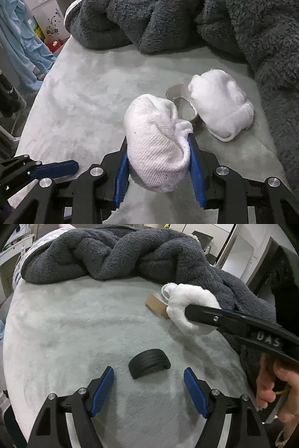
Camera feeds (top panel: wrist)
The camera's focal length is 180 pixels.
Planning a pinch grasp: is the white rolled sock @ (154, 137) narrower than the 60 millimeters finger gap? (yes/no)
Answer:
yes
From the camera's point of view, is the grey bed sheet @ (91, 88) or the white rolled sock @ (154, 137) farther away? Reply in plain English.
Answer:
For the white rolled sock @ (154, 137) versus the grey bed sheet @ (91, 88), the deeper object is the grey bed sheet.
